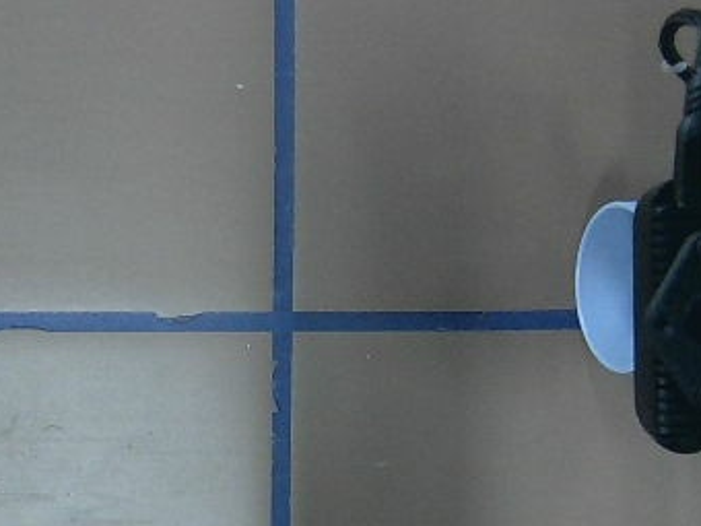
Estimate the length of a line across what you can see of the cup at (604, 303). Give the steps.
Real size ≈ 7.7 cm
Edges: (604, 365), (606, 203)
Apparent size = sqrt((606 - 604)^2 + (365 - 203)^2) = 162 px
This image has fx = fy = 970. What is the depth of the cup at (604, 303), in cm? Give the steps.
Depth = focal length * real size / apparent size = 970 * 7.7 / 162 = 46.1 cm
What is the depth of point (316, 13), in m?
0.465
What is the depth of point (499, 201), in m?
0.476
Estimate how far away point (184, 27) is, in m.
0.467
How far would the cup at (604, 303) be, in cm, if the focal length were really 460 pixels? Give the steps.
Depth = focal length * real size / apparent size = 460 * 7.7 / 162 = 21.9 cm
